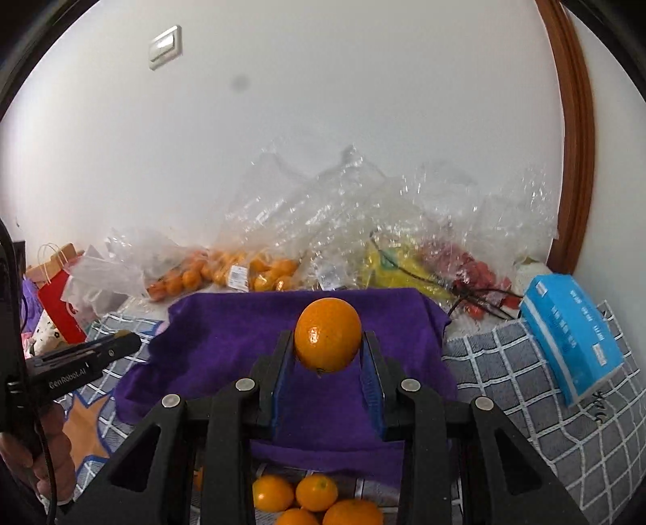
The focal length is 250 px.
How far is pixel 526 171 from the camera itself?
0.901 ft

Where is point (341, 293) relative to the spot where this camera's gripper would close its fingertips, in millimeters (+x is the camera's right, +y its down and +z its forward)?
(17, -13, 184)

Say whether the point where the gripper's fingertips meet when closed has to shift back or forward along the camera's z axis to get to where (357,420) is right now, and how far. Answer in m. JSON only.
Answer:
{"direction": "forward", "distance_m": 0.068}

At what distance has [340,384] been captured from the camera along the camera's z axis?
0.235 meters

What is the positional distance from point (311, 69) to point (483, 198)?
0.361 m

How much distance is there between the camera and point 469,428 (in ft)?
0.190

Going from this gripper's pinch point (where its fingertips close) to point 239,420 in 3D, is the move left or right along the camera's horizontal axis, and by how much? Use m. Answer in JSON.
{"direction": "left", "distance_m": 0.026}

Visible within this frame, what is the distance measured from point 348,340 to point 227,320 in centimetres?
27.3

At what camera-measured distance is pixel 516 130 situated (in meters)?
0.288

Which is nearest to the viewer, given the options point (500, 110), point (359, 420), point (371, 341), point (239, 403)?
point (239, 403)

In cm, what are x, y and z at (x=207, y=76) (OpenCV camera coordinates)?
(-21.5, -35.6, 29.9)

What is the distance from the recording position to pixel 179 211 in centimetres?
45.0

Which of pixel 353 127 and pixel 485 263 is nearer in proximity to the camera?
pixel 485 263

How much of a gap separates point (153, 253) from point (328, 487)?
40.7 centimetres

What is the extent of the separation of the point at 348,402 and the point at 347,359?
13.8 cm

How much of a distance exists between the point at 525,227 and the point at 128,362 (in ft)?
2.175

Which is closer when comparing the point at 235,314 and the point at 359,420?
the point at 359,420

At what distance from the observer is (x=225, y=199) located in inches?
16.81

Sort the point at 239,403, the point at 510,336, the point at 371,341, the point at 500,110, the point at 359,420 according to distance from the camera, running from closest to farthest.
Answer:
the point at 239,403
the point at 371,341
the point at 359,420
the point at 510,336
the point at 500,110

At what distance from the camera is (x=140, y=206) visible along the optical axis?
0.451 m

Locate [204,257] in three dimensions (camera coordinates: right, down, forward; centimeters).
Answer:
(-25.0, -3.6, 46.1)

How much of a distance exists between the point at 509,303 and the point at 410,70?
381 millimetres

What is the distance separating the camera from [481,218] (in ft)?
1.111

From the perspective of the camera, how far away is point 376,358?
93 mm

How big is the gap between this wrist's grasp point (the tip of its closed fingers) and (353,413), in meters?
0.120

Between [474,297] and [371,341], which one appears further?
[474,297]

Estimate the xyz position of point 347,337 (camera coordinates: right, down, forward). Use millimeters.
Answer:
(8, 27, 107)
